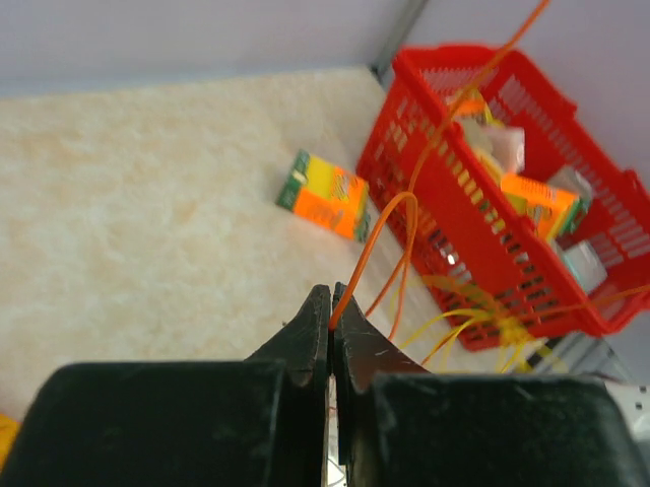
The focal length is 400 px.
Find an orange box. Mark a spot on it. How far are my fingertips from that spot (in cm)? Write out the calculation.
Where the fingertips would meet: at (332, 295), depth ≈ 14.9 cm
Orange box: at (321, 192), depth ≈ 59.7 cm
Forward = object depth - fingertip depth = 59.7 - 14.9 = 44.8 cm
Right of the fingertips ≈ -1.4 cm
Down from the fingertips ≈ -9.7 cm
Straight-line distance = √(forward² + right² + down²) = √(44.8² + (-1.4)² + (-9.7)²) = 45.9 cm
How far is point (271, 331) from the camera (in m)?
0.53
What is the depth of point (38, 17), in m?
0.51
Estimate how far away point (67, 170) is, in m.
0.53
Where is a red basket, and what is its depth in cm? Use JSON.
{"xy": [472, 238], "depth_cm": 54.6}
